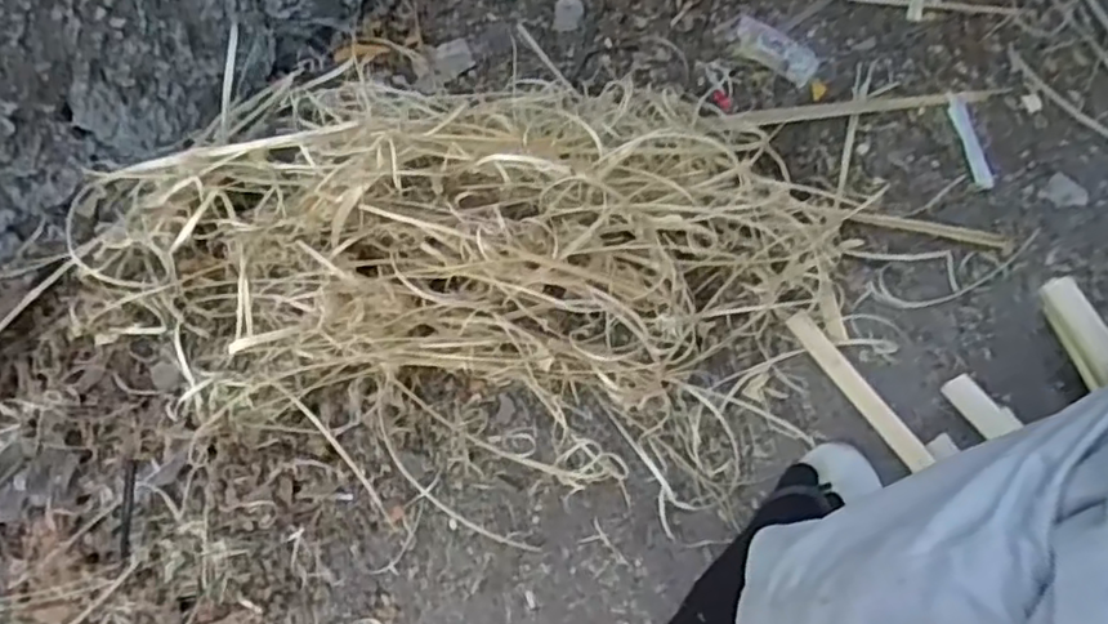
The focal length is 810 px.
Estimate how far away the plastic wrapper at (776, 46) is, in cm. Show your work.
Endpoints: (735, 29), (816, 73)
Physical size ≈ 11.6 cm
Size in the image = √((816 − 735)² + (73 − 29)²) = 92 px
Depth = focal length × physical size / size in the image = 810 × 11.6 / 92 = 102.1 cm
